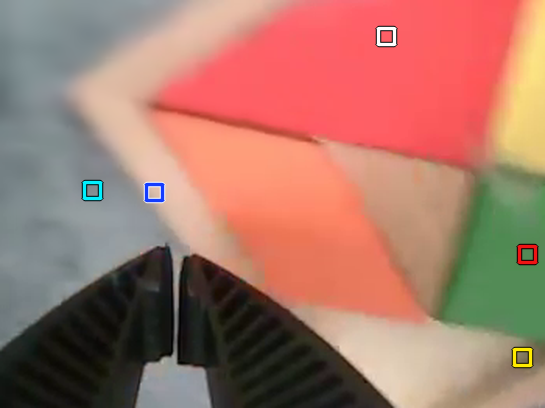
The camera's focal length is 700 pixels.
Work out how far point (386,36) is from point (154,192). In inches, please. Roughly 2.3 inches
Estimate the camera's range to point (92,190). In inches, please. Roughly 6.0 inches
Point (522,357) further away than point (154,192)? Yep
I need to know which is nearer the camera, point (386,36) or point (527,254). Point (386,36)
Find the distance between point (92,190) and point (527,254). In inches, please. Roughly 3.9 inches
